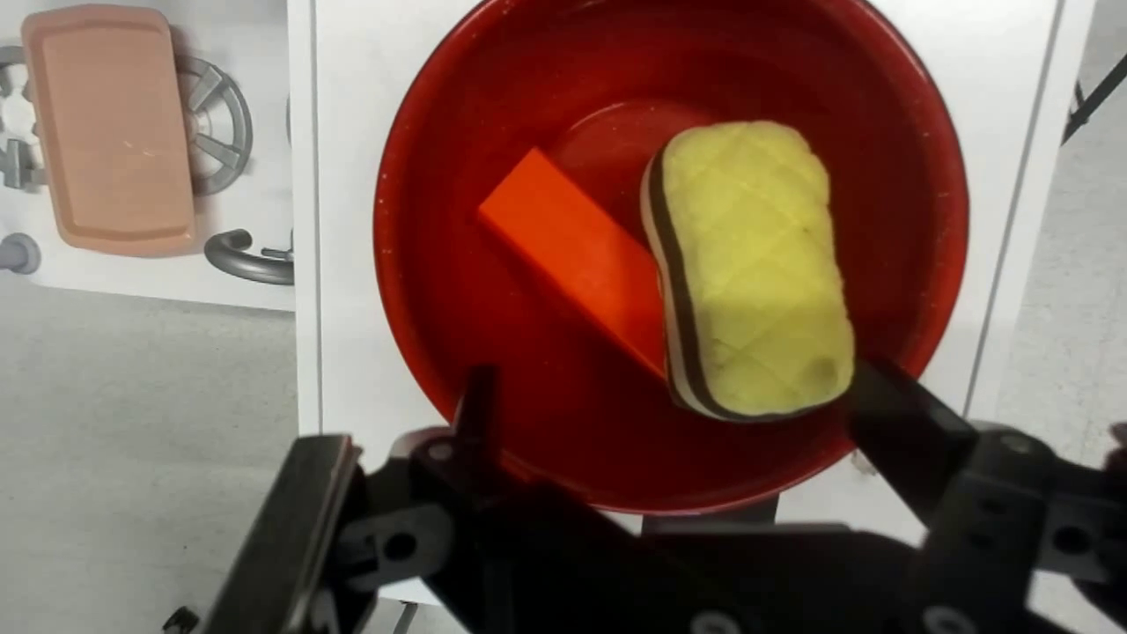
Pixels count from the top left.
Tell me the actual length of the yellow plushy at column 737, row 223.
8 cm

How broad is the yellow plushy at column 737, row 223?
5 cm

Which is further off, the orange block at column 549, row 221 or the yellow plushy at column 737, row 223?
the orange block

